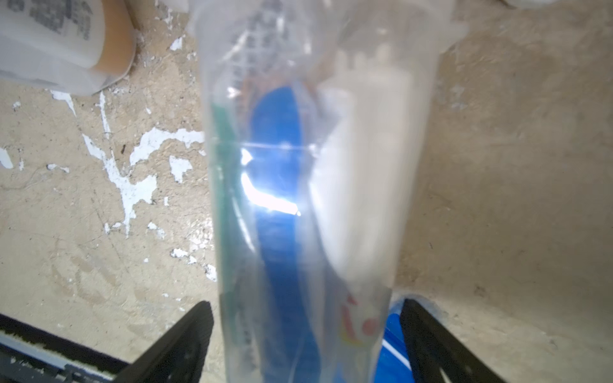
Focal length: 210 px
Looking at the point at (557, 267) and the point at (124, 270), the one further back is the point at (124, 270).
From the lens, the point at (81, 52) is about eleven centimetres away.
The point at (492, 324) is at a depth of thirteen centimetres.
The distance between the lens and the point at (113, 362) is seventeen centimetres.
